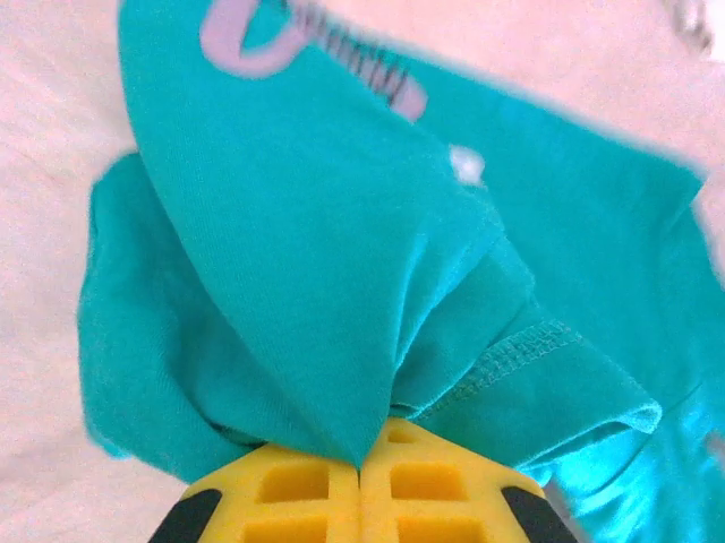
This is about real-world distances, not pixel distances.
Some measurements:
The Euclidean distance from the spot at pixel (x=292, y=279) to the spot at pixel (x=23, y=212) measures 0.159 m.
The Euclidean distance from the spot at pixel (x=398, y=51) to the spot at pixel (x=616, y=131) measures 0.151 m.
The Euclidean distance from the spot at pixel (x=114, y=106) to the spot at pixel (x=19, y=459) measures 0.160 m.
Along the camera's viewing axis, the spot at pixel (x=23, y=212) is 0.192 m out.
The distance from the camera to the spot at pixel (x=19, y=459) minus the distance to the spot at pixel (x=378, y=284) comes out to 0.063 m.
The camera sees the spot at pixel (x=616, y=131) at a depth of 0.284 m.
Between the spot at pixel (x=292, y=279) and the spot at pixel (x=114, y=106), the one that lies farther from the camera is the spot at pixel (x=114, y=106).
